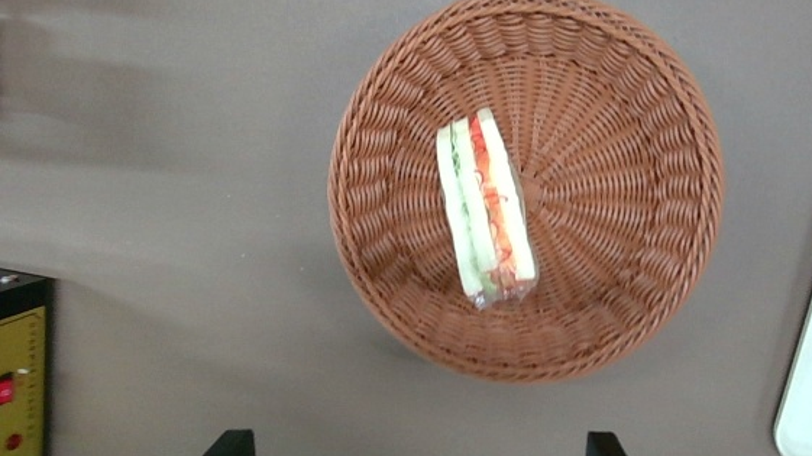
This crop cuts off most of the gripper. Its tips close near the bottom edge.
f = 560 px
Calculate the gripper-frame translation, excluding approach, that aligns the gripper with the sandwich. I need it in cm. Count right and up as positive.
Answer:
(+2.7, +5.0)
From the wrist cam's point of view, where is the basket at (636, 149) relative to the gripper's aim, horizontally and vertically in cm? Positive means right and up.
Answer:
(+14.8, +9.1)
